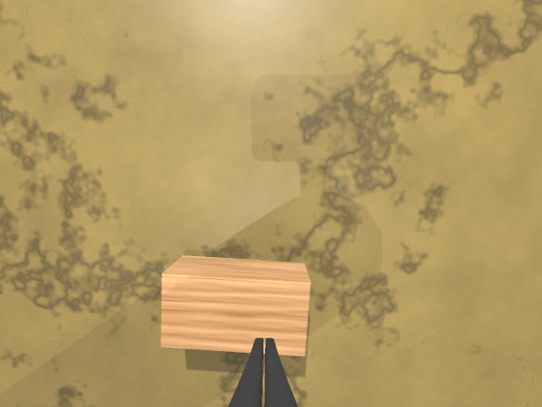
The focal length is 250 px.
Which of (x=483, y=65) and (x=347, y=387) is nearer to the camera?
(x=483, y=65)

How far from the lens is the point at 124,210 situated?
6.98 inches

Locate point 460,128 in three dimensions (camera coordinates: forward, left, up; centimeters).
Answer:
(16.8, -12.6, 5.0)

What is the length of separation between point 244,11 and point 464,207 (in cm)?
19.6

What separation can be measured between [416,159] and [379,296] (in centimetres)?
9.8

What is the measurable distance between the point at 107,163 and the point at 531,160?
0.940ft

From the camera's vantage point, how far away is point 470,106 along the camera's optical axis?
167 millimetres

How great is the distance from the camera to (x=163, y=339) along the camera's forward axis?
148 millimetres

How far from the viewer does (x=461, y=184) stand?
0.17 m

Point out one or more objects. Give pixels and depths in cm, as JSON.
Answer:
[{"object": "block", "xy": [235, 304], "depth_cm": 14.6}]

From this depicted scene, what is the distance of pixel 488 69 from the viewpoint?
0.539 feet

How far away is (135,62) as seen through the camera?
16.7cm

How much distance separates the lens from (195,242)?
179 millimetres

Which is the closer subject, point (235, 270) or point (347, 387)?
point (235, 270)

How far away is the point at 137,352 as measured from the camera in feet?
0.62

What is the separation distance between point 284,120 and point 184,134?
68mm

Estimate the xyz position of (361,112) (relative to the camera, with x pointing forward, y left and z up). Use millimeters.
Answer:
(168, -60, 60)
